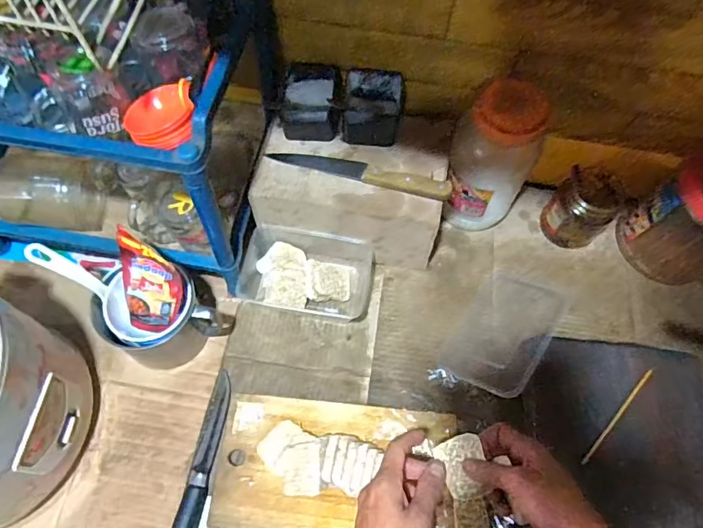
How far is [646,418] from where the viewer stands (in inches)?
22.98

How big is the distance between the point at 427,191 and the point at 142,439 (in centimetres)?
47.6

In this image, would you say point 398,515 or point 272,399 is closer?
point 398,515

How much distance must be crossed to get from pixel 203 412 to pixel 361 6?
21.60 inches

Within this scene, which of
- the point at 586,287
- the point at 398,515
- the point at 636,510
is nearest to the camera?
the point at 398,515

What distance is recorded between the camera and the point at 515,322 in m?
0.691

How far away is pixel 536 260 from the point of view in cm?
74.5

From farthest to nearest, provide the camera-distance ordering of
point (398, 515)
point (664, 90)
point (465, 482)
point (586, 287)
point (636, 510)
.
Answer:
point (586, 287), point (664, 90), point (636, 510), point (465, 482), point (398, 515)

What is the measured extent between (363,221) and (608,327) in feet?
1.298

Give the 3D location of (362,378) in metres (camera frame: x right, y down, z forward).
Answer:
(0.015, 0.157, 0.652)

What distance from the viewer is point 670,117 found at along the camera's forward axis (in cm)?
62.8

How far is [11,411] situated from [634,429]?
677 mm

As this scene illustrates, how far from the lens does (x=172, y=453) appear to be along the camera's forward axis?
0.590m

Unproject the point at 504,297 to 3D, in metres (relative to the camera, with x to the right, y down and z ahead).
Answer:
(0.227, 0.050, 0.703)

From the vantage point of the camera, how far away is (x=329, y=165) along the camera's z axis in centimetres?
65.1

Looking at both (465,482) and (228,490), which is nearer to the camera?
(465,482)

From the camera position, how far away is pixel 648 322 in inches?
27.66

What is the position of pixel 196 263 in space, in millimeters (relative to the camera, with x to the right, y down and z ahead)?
(-201, 0, 618)

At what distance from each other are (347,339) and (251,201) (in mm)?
233

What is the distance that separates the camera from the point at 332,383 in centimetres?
64.8

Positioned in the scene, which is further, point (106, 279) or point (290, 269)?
point (290, 269)

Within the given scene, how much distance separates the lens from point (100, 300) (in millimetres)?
574

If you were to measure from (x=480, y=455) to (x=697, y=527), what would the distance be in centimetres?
29.2
